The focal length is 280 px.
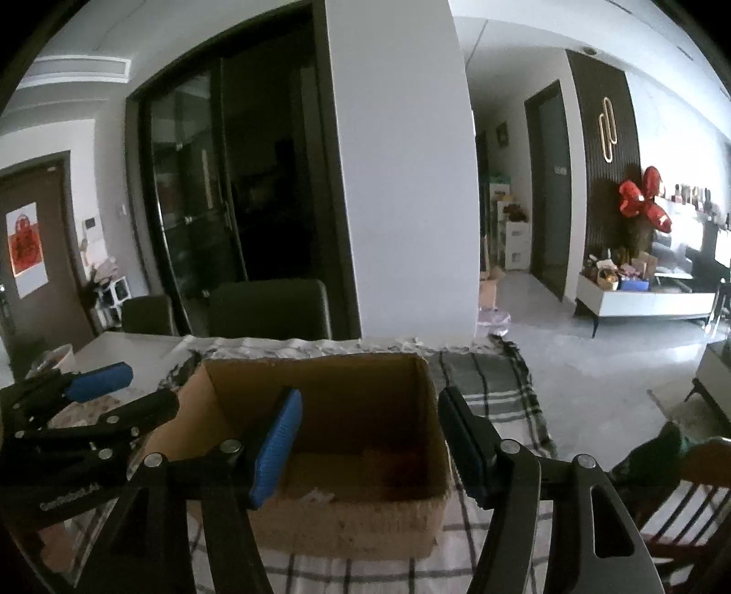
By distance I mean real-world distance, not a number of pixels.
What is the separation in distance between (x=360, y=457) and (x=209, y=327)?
60.8cm

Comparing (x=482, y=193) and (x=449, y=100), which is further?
(x=482, y=193)

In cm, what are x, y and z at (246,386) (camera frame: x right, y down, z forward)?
(-13.2, 7.6, 27.4)

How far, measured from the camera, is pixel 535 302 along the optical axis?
227.3 centimetres

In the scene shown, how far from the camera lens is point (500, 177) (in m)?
3.25

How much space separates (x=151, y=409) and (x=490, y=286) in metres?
1.80

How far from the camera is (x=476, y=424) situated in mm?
88

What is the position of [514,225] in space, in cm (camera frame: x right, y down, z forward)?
(169.6, -104.8, 288.3)

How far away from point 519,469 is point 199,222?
1891 millimetres

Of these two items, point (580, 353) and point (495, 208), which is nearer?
point (580, 353)

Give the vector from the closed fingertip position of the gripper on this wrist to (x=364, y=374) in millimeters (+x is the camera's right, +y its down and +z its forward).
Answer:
(-6, 20, 130)

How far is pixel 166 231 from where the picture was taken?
1.51m

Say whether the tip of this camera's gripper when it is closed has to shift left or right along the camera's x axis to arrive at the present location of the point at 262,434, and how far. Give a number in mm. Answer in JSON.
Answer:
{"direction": "left", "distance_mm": 38}

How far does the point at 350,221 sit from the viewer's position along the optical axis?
4.037ft

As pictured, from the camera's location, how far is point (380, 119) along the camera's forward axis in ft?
3.31

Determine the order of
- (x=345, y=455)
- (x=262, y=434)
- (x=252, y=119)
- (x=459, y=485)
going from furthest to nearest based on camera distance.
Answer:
(x=252, y=119) > (x=345, y=455) > (x=459, y=485) > (x=262, y=434)

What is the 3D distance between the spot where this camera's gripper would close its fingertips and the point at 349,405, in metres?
0.16

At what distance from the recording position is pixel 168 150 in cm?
125.0

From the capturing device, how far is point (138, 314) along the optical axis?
2.461ft

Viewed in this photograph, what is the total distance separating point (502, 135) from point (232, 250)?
3.81m

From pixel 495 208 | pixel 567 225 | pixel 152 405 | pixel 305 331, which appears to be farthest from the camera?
pixel 495 208

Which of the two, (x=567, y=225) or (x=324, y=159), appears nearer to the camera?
(x=324, y=159)

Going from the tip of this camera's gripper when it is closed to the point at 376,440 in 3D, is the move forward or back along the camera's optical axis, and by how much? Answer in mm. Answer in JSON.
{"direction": "forward", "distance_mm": 173}

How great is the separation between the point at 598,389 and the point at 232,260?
2312 mm

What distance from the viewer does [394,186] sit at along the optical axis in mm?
1136

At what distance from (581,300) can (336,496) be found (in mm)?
2332

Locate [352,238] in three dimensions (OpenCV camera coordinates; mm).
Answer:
(-83, -350, 1265)
